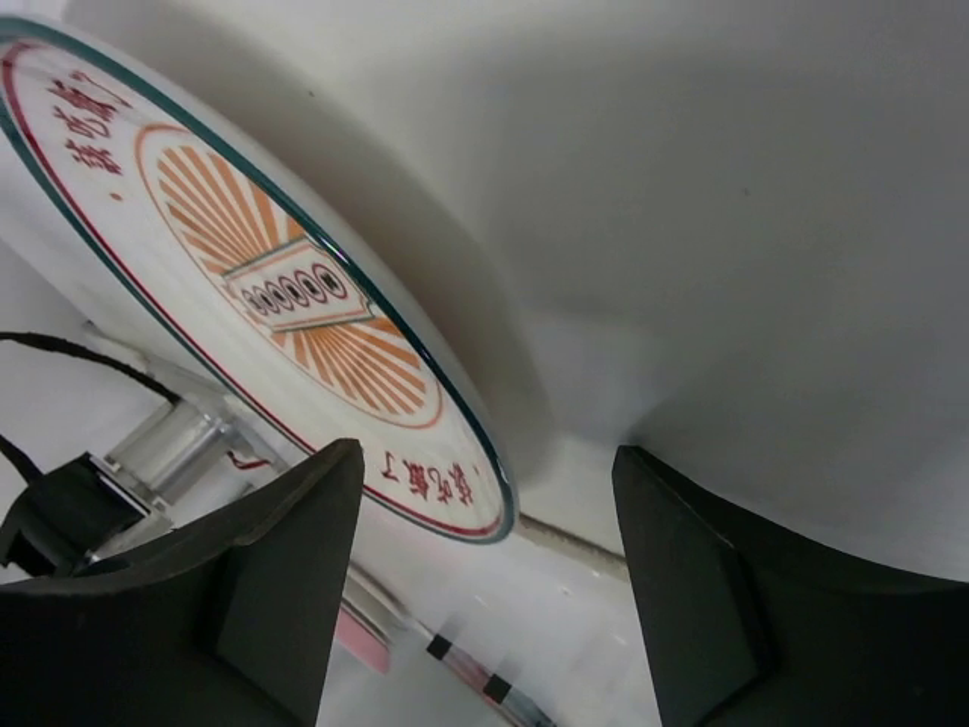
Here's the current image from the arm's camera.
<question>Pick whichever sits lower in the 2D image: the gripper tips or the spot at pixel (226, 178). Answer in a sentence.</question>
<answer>The gripper tips are lower in the 2D image.</answer>
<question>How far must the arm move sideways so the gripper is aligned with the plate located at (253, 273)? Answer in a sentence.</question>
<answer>The lateral move that lines the hand up with the plate is 7.5 cm to the left.</answer>
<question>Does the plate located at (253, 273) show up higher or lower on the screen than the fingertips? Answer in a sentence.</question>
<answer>In the photo, the plate located at (253, 273) appears higher than the fingertips.</answer>
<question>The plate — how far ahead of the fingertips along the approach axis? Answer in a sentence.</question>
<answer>The axial distance from the jaws to the plate is 7.0 cm.</answer>
